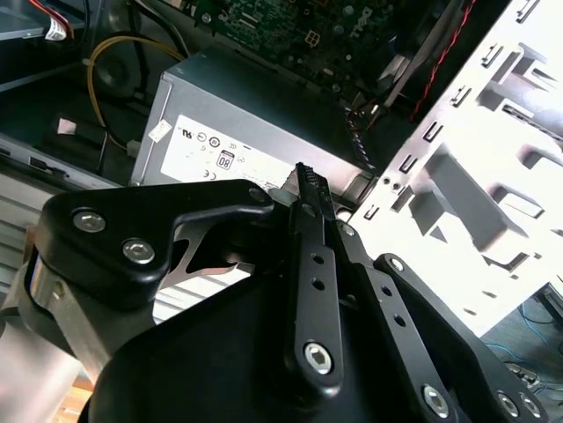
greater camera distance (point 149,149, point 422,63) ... point 149,149
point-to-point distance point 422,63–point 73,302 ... 18.9 cm
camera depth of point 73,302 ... 7.1 cm
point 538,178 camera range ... 37.9 cm
